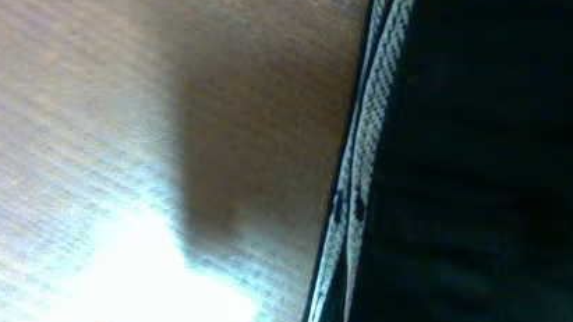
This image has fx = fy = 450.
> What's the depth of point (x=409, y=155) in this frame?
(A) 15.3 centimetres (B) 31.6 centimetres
(A) 15.3 centimetres
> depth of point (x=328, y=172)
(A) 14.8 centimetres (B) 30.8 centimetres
(A) 14.8 centimetres
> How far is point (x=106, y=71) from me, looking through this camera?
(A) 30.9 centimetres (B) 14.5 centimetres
(B) 14.5 centimetres
